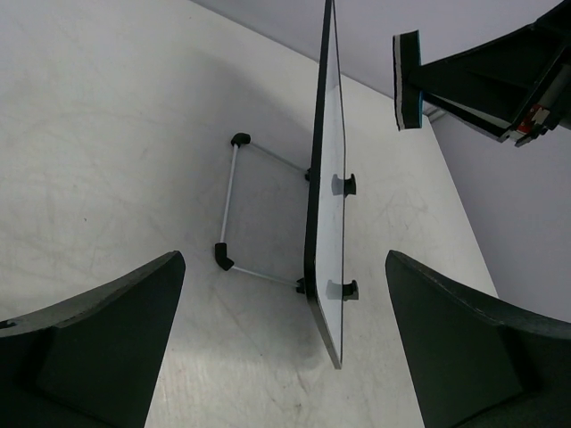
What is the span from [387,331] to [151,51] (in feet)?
1.38

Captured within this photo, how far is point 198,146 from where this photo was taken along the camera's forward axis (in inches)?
13.61

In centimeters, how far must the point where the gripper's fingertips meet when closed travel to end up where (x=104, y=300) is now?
7.5

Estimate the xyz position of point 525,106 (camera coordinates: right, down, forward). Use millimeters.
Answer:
(157, -75, 228)

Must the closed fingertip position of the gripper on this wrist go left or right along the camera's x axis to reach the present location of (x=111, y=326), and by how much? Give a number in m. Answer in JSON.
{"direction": "left", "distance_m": 0.044}

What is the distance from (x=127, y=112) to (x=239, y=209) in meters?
0.13

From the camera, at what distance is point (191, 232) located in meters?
0.31

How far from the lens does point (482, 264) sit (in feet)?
2.48

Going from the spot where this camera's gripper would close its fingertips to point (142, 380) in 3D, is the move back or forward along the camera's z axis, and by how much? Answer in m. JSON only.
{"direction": "back", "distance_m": 0.042}

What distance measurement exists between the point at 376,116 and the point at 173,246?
1.680 feet

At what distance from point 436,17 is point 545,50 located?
0.38 m

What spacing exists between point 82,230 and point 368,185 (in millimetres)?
414

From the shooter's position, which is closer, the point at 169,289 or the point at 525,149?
the point at 169,289

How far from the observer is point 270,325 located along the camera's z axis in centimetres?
32.6

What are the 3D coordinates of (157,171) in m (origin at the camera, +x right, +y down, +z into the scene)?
(-0.114, -0.042, 0.305)

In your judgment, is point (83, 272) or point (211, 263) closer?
point (83, 272)

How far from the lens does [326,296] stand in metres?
0.21

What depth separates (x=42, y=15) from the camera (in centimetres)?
28.5

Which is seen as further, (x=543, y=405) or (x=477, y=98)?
(x=477, y=98)

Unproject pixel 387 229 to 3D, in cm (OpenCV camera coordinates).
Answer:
(15.4, 1.5, 53.9)

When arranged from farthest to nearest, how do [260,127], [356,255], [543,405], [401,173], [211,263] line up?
1. [401,173]
2. [356,255]
3. [260,127]
4. [211,263]
5. [543,405]

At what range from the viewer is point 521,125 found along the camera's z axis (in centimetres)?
23.5

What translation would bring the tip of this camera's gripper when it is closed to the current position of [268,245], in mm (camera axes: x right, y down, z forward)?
(-17, 10, 211)

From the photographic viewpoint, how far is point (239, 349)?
0.970 feet

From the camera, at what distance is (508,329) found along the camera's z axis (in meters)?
0.07

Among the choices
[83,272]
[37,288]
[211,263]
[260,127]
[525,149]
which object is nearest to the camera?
[37,288]

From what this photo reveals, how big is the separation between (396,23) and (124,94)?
43.1cm
